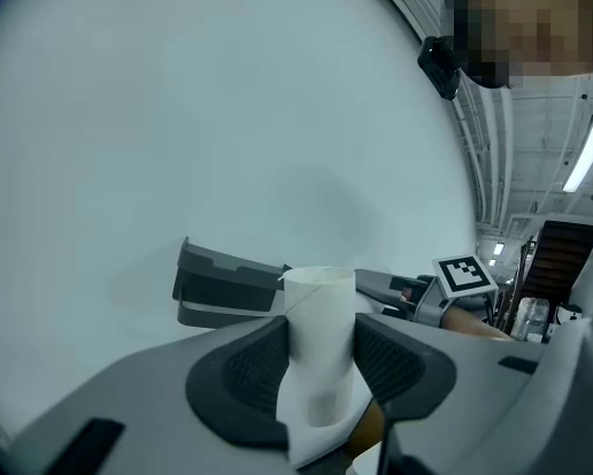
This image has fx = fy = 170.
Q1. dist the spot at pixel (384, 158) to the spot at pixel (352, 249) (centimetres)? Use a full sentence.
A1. The distance separating the spot at pixel (384, 158) and the spot at pixel (352, 249) is roughly 28.7 centimetres.

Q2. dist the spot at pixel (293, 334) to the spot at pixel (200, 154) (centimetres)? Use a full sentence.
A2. The distance separating the spot at pixel (293, 334) and the spot at pixel (200, 154) is roughly 26.1 centimetres.

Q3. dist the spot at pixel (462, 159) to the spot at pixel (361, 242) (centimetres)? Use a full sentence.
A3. The distance separating the spot at pixel (462, 159) and the spot at pixel (361, 242) is roughly 173.4 centimetres.

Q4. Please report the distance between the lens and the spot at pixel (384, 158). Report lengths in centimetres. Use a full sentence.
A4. The distance between the lens and the spot at pixel (384, 158) is 43.8 centimetres.

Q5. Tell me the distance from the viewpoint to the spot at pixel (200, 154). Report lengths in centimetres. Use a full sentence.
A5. Seen from the camera, the spot at pixel (200, 154) lies at a depth of 22.7 centimetres.

